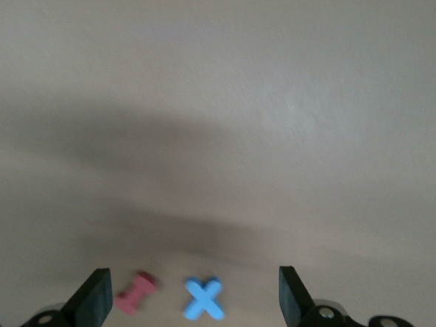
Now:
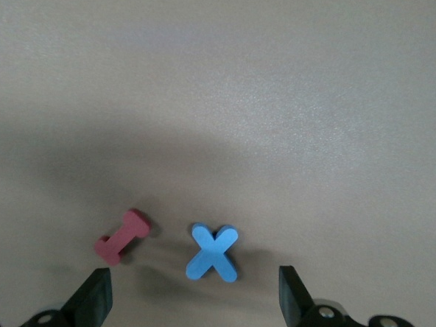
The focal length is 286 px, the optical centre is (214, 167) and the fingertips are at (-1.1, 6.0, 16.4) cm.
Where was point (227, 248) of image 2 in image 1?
[215, 296]
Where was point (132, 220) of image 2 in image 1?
[141, 282]
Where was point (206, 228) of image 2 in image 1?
[197, 283]
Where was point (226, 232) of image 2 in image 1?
[213, 285]
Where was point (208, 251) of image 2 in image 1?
[200, 299]
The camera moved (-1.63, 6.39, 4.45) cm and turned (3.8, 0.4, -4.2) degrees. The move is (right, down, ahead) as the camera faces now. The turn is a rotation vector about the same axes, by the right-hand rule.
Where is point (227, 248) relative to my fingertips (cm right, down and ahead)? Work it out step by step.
In image 1: (215, 296)
Lens distortion: small
Without the rotation = (215, 296) rotated by (-3.8, -0.4, 4.2) degrees = (203, 319)
Shift in y = 319 − 248 = 71 px
Pixels from centre = 319 − 167 = 152 px
Depth = (focal length × move down − pixels from centre × move ahead) / shift = (286 × 6.39 − 152 × 4.45) / 71 = (1827.54 − 676.4) / 71 = 1151.14 / 71 = 16.2 cm
Right of the camera = (x − centre x) × depth / focal length = (227 − 214) × 16.2 / 286 = 0.7 cm
Down from the camera = (y − centre y) × depth / focal length = (248 − 167) × 16.2 / 286 = 4.6 cm
From the fingertips = (right, down, depth) − fingertips = (0.7, 4.6, 16.2) − (-1.1, 6.0, 16.4) = (1.8, -1.4, -0.2) cm
Would the fingertips close on that exact spot? maybe
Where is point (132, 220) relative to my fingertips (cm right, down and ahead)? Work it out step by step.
In image 1: (141, 282)
Lens distortion: small
Without the rotation = (141, 282) rotated by (-3.8, -0.4, 4.2) degrees = (128, 299)
Shift in y = 299 − 220 = 79 px
Pixels from centre = 299 − 167 = 132 px
Depth = (focal length × move down − pixels from centre × move ahead) / shift = (286 × 6.39 − 132 × 4.45) / 79 = (1827.54 − 587.4) / 79 = 1240.14 / 79 = 15.7 cm
Right of the camera = (x − centre x) × depth / focal length = (132 − 214) × 15.7 / 286 = -4.5 cm
Down from the camera = (y − centre y) × depth / focal length = (220 − 167) × 15.7 / 286 = 2.9 cm
From the fingertips = (right, down, depth) − fingertips = (-4.5, 2.9, 15.7) − (-1.1, 6.0, 16.4) = (-3.4, -3.1, -0.7) cm
Would the fingertips close on that exact spot? no
